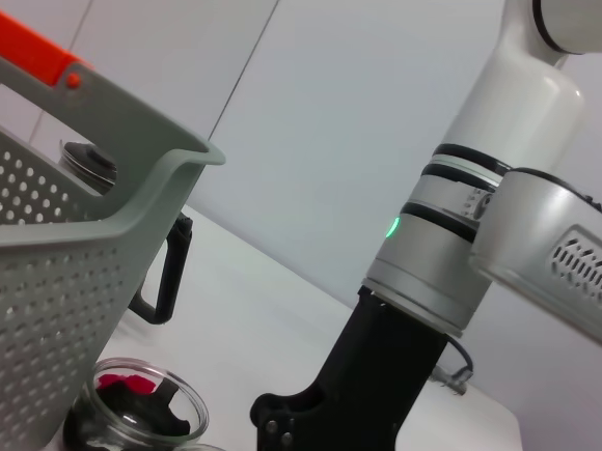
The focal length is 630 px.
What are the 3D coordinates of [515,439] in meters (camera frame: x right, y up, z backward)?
(0.257, -0.257, -0.769)

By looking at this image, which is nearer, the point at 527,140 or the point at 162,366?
the point at 527,140

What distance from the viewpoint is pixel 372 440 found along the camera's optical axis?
336mm

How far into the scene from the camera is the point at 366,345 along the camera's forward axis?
1.093 ft

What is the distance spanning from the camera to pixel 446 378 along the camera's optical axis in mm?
822

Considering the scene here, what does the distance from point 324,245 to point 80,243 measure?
0.680 meters

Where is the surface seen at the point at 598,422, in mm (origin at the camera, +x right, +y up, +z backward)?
(387, -257, -836)

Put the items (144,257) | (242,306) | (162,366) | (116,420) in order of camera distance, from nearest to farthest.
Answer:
(144,257)
(116,420)
(162,366)
(242,306)

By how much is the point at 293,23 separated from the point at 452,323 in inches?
25.97

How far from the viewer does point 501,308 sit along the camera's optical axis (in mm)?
858

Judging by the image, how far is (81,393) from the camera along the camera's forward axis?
14.19 inches

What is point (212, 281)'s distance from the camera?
72.5cm

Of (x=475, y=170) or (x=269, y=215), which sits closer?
(x=475, y=170)

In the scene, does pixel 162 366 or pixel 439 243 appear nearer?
pixel 439 243

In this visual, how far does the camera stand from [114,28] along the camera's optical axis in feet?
3.140

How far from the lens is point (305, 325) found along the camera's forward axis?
2.474 feet

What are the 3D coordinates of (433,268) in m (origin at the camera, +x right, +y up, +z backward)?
(0.069, -0.022, -0.332)

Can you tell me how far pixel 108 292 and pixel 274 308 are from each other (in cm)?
46.0

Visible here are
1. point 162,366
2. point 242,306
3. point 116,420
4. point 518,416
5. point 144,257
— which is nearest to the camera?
point 144,257

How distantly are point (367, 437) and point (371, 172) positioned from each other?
585 mm

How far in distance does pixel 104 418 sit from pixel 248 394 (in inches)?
7.22

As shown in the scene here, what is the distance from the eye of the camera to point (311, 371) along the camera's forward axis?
0.639 meters

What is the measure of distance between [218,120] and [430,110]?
1.007ft
